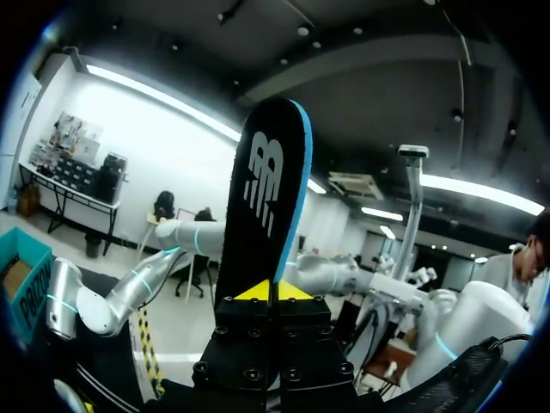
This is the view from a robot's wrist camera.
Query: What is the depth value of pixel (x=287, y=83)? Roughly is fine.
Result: 187 cm
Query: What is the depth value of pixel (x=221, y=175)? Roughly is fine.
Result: 323 cm
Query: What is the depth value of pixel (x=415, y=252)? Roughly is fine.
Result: 468 cm
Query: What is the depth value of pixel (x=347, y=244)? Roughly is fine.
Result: 544 cm
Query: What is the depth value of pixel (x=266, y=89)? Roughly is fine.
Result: 210 cm
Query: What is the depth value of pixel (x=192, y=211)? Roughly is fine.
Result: 299 cm
